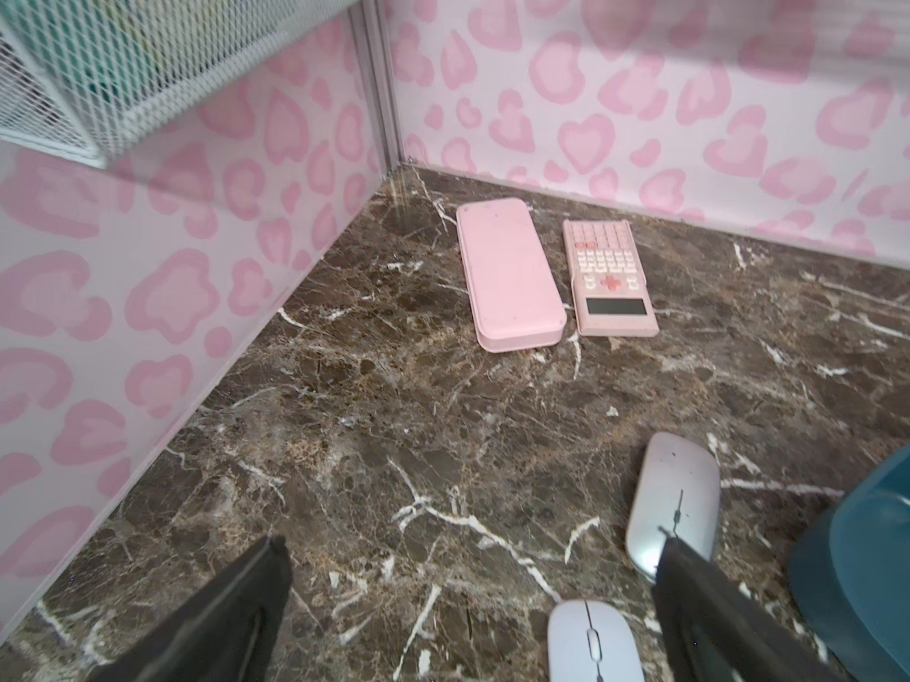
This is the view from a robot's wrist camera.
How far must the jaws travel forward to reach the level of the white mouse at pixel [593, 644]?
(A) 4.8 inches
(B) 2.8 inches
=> B
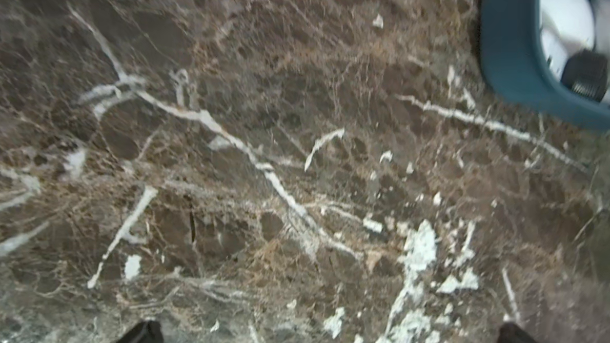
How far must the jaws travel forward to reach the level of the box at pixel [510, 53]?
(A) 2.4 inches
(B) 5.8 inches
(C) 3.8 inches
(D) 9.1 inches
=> D
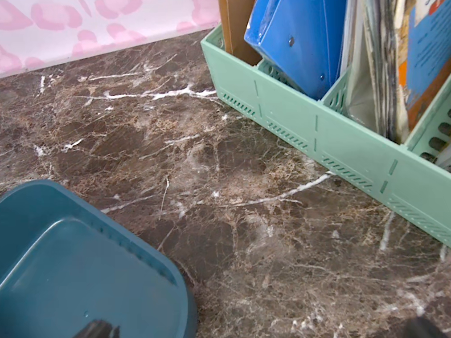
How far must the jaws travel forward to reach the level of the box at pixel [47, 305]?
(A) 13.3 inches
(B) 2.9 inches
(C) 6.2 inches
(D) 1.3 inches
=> C
